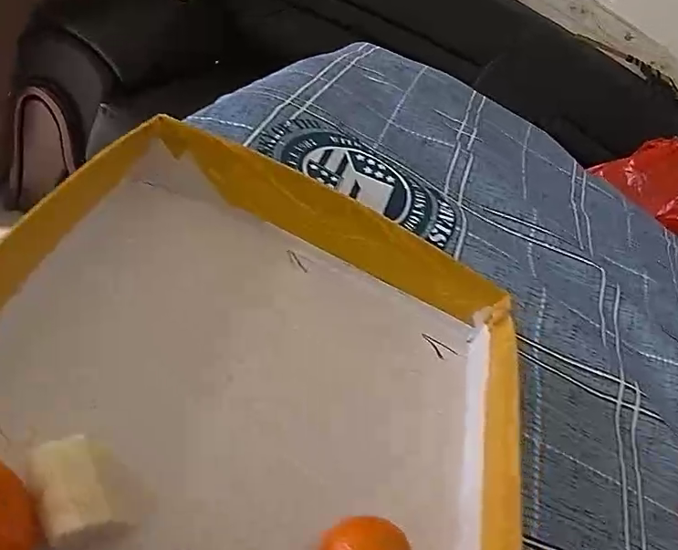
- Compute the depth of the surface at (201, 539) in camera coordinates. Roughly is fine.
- 18cm.
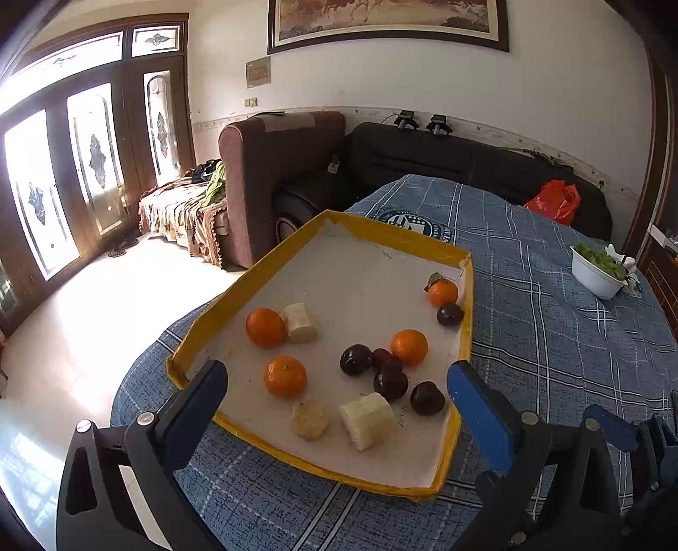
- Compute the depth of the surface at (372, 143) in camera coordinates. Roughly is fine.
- 149cm.
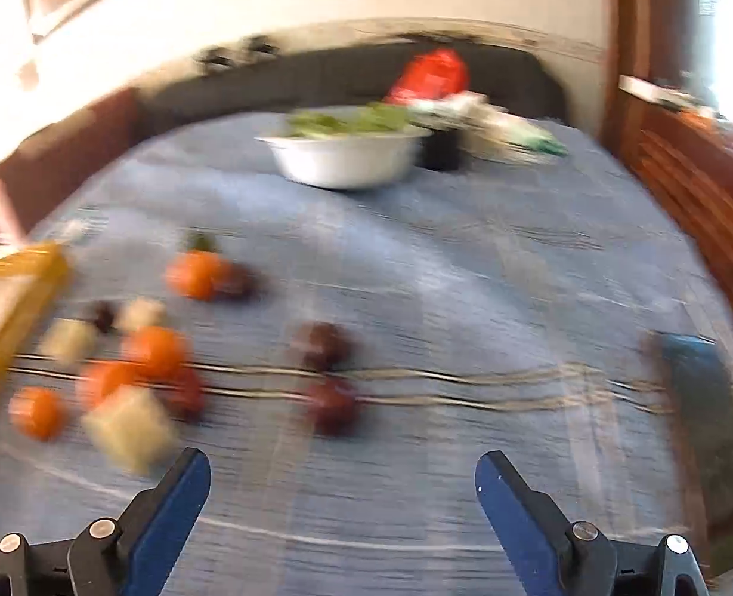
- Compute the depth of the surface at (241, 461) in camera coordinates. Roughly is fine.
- 16cm.
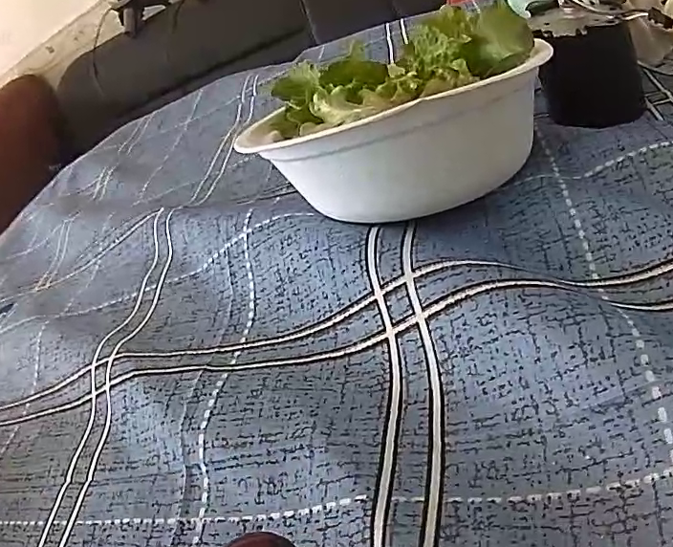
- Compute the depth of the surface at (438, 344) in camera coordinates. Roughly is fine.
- 20cm.
